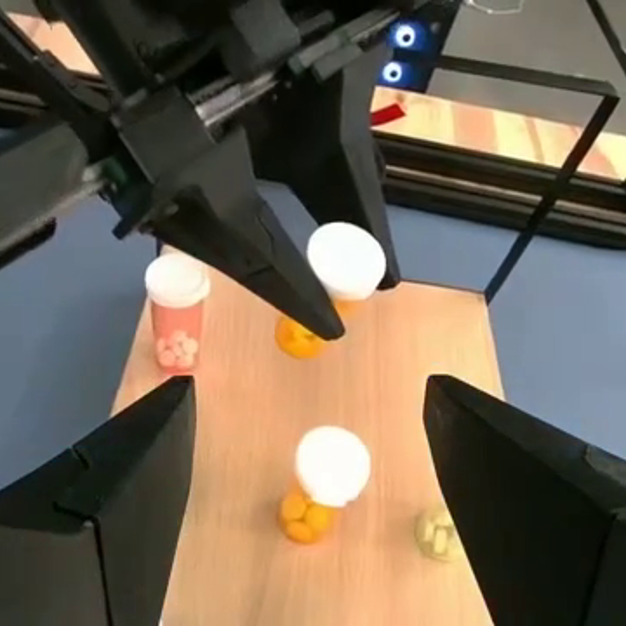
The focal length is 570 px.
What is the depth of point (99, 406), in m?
0.313
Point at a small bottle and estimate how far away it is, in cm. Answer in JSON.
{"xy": [331, 458], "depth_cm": 19.7}
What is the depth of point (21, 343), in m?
0.333
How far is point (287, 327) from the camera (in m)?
0.289
